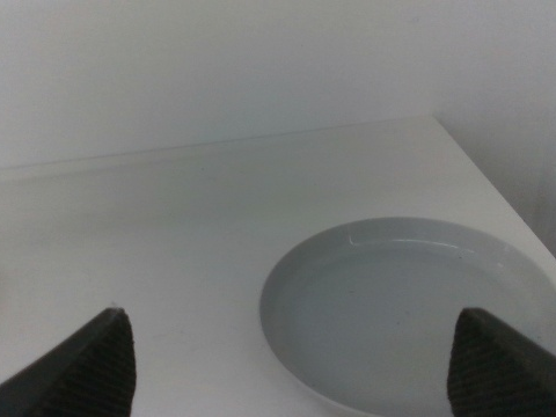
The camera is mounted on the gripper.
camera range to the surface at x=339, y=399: 0.302 m
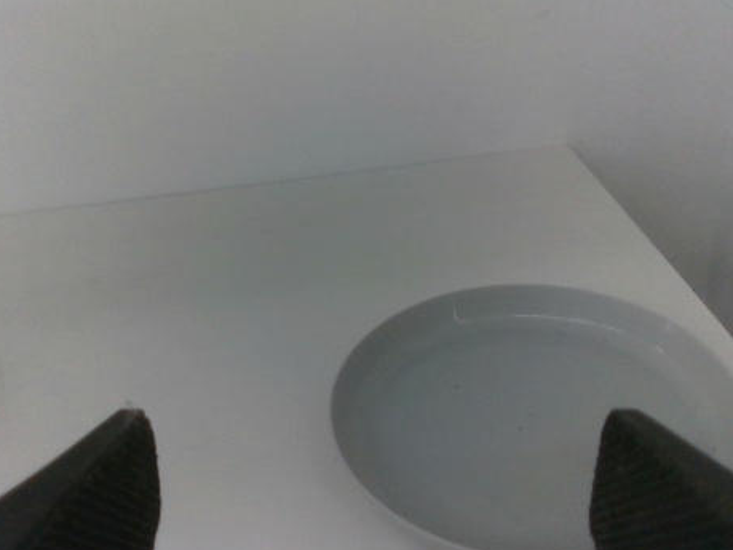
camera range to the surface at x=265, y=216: 0.576 m
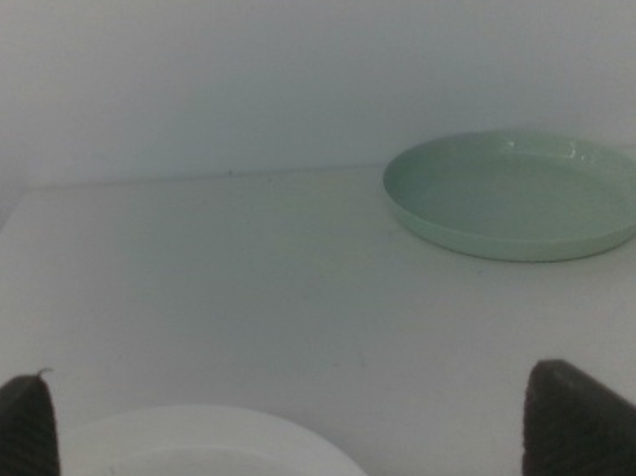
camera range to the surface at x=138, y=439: 0.359 m
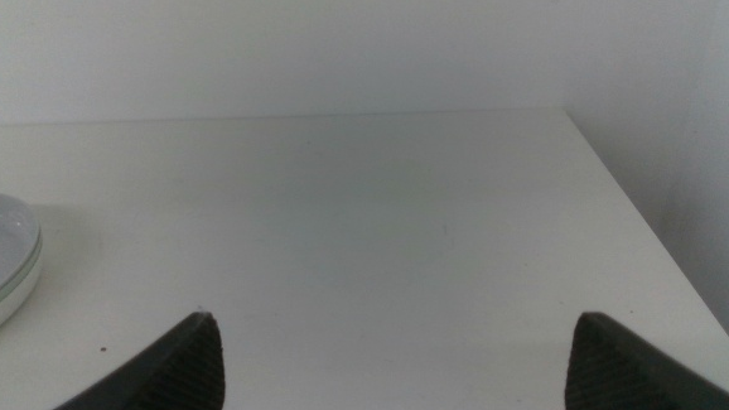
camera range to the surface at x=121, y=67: 0.595 m
